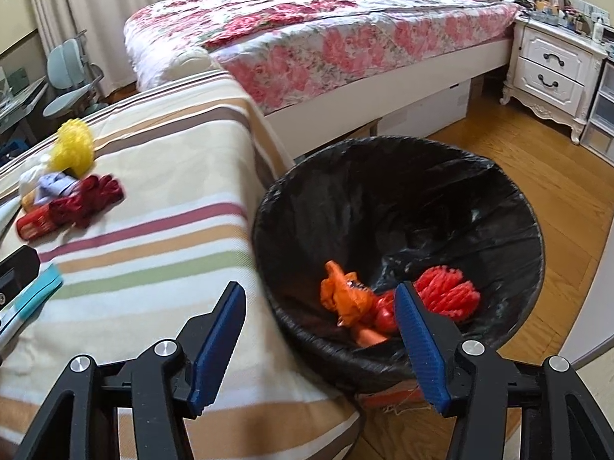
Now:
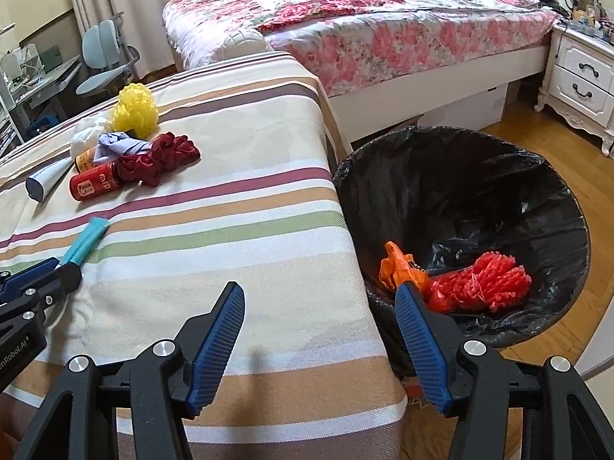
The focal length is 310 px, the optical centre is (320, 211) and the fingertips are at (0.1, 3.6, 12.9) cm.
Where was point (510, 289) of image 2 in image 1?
[456, 307]
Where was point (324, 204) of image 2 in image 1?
[228, 243]
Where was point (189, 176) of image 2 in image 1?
[114, 216]
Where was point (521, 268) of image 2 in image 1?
[468, 284]
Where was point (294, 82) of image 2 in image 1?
[222, 105]
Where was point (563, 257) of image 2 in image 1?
[514, 269]
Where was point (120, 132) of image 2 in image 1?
[57, 172]
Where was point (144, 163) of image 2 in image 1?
[73, 206]
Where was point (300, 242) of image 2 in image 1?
[205, 285]
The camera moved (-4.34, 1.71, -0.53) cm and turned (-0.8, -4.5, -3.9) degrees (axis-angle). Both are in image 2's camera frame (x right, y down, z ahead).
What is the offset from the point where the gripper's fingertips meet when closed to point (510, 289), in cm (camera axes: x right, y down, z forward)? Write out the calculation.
Same point in image 1: (456, 307)
Lens distortion: too large to triangulate
Depth: about 24.1 cm
Right of the camera: about 17.6 cm
Down from the camera: about 7.3 cm
From the fingertips = (right, down, depth) - fingertips = (17.6, 7.3, 24.1) - (0.1, 3.6, 12.9) = (17.5, 3.7, 11.2) cm
Between the fingers? no
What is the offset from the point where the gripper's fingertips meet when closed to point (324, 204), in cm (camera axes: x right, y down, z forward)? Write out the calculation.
Same point in image 1: (228, 243)
Lens distortion: small
Without the rotation = (228, 243) rotated by (0.8, 4.5, 3.9) degrees = (252, 233)
Disparity in x = 252 - 324 = -72 px
Pixels from centre = 252 - 320 = -68 px
Depth = (focal length * move right - pixels from centre * move ahead) / disparity = (310 * (-4.34) - (-68) * (-0.53)) / (-72) = (-1345.4 - 36.04) / (-72) = -1381.44 / (-72) = 19.2 cm
Right of the camera = (x - centre x) * depth / focal length = (324 - 320) * 19.2 / 310 = 0.2 cm
Down from the camera = (y - centre y) * depth / focal length = (204 - 211) * 19.2 / 310 = -0.4 cm
From the fingertips = (right, down, depth) - fingertips = (0.2, -0.4, 19.2) - (0.1, 3.6, 12.9) = (0.1, -4.0, 6.3) cm
Between the fingers? no
